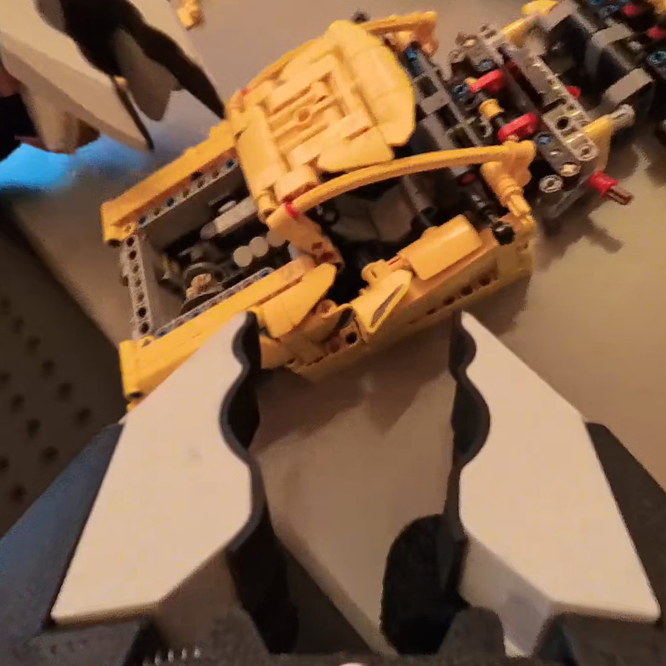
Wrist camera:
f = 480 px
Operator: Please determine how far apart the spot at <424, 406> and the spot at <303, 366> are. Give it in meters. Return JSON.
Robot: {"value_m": 0.050}
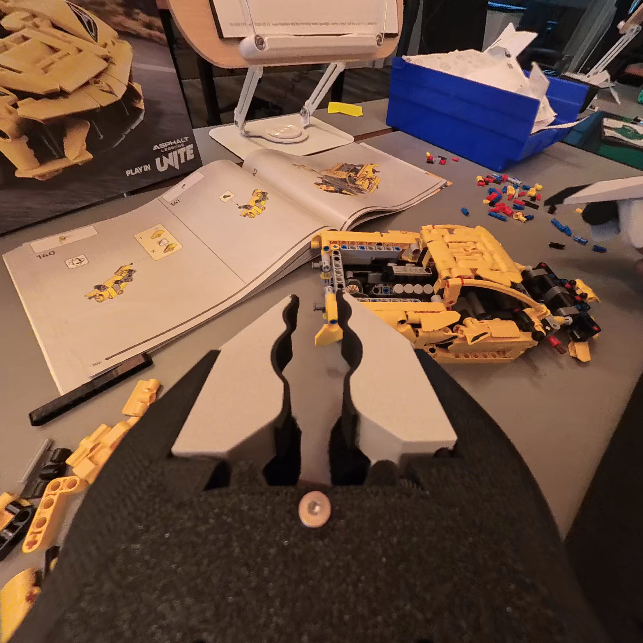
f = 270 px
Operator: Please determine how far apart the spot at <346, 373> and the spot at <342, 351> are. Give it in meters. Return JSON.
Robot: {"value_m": 0.086}
